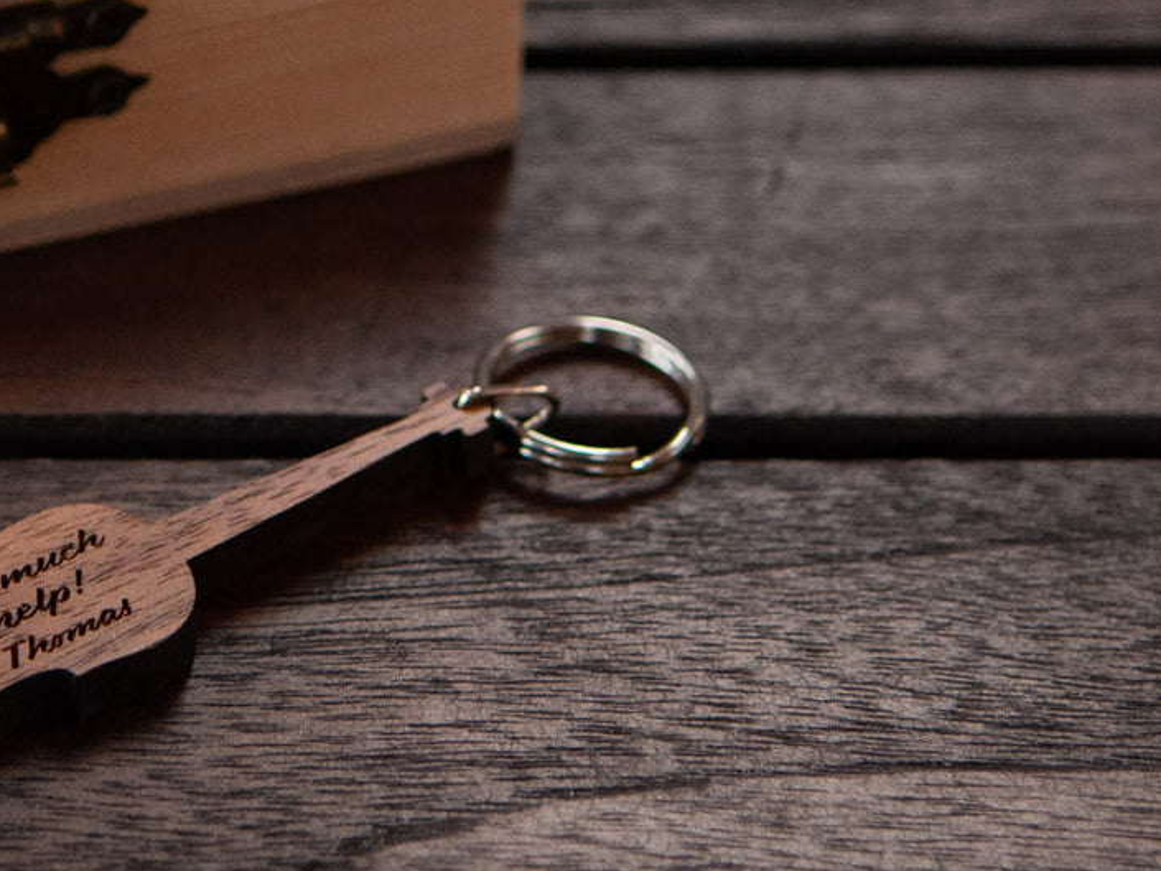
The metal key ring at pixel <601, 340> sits 39 centimetres from the camera.
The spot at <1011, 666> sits 36 centimetres from the camera.
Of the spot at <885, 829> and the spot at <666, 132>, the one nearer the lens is the spot at <885, 829>.
